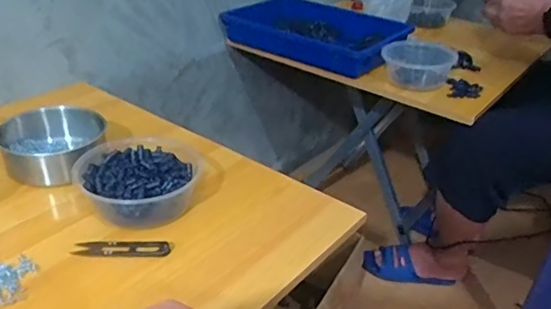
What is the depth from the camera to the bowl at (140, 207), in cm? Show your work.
Edges: (71, 175), (203, 175)
Physical span parallel to the image plane: about 15.7 cm
Span in pixels = 203 - 71 = 132 px
Focal length: about 510 px
Distance from the camera = focal length * physical span / span in pixels = 510 * 15.7 / 132 = 60.7 cm
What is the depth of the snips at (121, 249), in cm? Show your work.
Edges: (73, 250), (172, 250)
Physical span parallel to the image plane: about 10.5 cm
Span in pixels = 172 - 73 = 99 px
Distance from the camera = focal length * physical span / span in pixels = 510 * 10.5 / 99 = 54.1 cm
